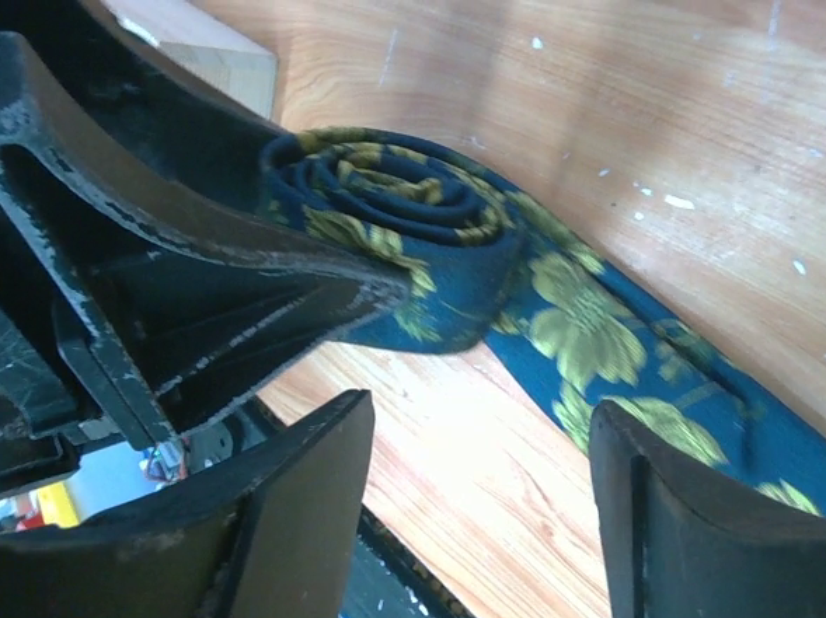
how much distance between gripper fingers and the fabric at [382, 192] 0.071 metres
